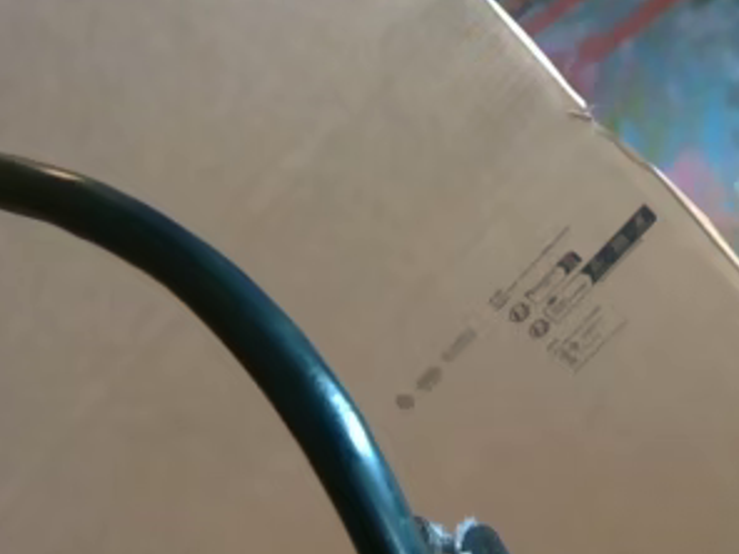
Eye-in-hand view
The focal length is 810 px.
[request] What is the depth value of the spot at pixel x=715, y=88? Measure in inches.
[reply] 63.8 inches
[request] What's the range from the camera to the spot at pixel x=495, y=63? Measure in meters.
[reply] 0.491 meters
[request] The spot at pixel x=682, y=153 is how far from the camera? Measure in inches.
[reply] 63.3 inches
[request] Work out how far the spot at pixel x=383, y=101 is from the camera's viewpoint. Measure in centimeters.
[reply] 47.9 centimeters
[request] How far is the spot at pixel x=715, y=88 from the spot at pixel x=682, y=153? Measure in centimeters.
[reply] 16.0 centimeters
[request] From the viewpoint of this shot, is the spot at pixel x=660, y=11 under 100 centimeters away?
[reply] No
